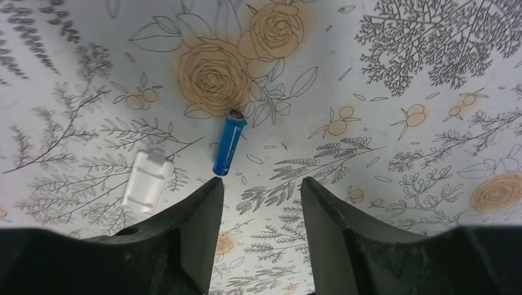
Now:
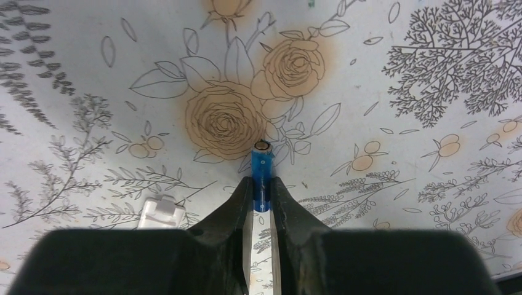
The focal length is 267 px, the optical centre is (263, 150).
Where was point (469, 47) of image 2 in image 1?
[431, 21]
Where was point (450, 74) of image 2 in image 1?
[415, 46]
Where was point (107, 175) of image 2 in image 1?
[104, 125]
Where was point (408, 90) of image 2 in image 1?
[378, 58]
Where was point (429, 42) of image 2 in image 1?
[396, 13]
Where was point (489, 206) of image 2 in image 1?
[453, 180]
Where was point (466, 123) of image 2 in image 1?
[430, 94]
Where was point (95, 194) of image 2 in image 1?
[92, 143]
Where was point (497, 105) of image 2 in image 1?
[457, 78]
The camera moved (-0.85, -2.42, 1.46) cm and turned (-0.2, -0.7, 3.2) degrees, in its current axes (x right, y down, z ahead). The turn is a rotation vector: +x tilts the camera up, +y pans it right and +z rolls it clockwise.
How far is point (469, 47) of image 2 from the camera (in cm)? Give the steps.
In image 1: (431, 21)
Lens distortion: small
Corrected for the turn = (431, 21) rotated by (0.2, 0.7, -3.2) degrees = (428, 9)
Shift in x = 428 − 469 = -41 px
Pixels from centre = 428 − 263 = 165 px
Depth = (focal length × move right − pixels from centre × move ahead) ÷ shift = (267 × (-0.85) − 165 × 1.46) ÷ (-41) = (-226.95 − 240.9) ÷ (-41) = -467.85 ÷ (-41) = 11.4 cm
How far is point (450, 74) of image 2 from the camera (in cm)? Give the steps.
In image 1: (415, 46)
Lens distortion: small
Corrected for the turn = (415, 46) rotated by (0.2, 0.7, -3.2) degrees = (413, 36)
Shift in y = 36 − 74 = -38 px
Pixels from centre = 36 − 150 = -114 px
Depth = (focal length × move down − pixels from centre × move ahead) ÷ shift = (267 × (-2.42) − (-114) × 1.46) ÷ (-38) = (-646.14 − (-166.44)) ÷ (-38) = -479.7 ÷ (-38) = 12.6 cm
